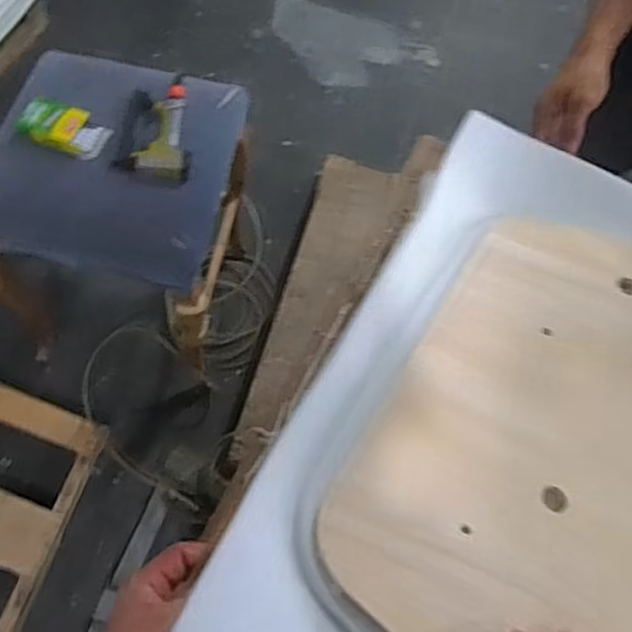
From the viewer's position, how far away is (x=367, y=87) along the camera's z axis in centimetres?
220.0

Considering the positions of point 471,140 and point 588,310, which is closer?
point 588,310

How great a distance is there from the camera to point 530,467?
1.844ft

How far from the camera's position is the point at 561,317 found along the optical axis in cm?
61.9

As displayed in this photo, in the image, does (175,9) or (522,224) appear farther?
(175,9)

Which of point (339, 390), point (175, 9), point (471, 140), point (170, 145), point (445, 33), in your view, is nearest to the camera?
point (339, 390)

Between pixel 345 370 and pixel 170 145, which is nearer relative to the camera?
pixel 345 370

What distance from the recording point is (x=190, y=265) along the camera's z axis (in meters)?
1.18

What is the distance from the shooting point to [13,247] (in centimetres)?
118.9

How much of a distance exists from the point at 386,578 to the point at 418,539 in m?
0.04

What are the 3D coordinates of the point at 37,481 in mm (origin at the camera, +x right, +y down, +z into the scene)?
(-727, 409, 1670)

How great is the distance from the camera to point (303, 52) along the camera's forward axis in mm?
2305

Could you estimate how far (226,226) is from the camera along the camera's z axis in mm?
1563

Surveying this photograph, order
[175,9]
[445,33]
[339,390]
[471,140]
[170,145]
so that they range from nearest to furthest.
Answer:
[339,390]
[471,140]
[170,145]
[175,9]
[445,33]

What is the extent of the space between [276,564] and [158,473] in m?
1.14

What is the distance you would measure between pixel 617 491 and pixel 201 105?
937 mm

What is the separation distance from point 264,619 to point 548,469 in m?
0.25

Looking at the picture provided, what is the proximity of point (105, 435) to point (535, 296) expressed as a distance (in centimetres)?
124.3

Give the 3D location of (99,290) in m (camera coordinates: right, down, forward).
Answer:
(-0.593, -0.081, 1.706)

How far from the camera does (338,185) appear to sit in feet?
6.11

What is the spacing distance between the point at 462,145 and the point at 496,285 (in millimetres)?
173

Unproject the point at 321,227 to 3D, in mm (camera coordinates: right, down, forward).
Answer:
(5, -260, 1779)

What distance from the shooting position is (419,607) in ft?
1.68
